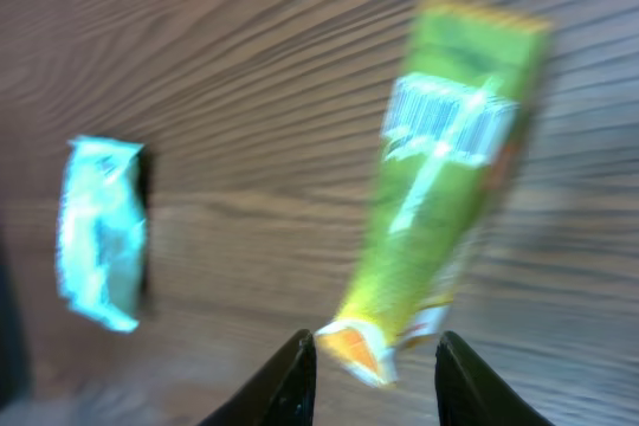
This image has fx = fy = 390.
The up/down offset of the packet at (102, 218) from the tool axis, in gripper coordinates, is 4 cm down.
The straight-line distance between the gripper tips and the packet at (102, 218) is 25 cm.
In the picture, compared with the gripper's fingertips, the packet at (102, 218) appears higher.
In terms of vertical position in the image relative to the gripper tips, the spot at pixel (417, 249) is further up.
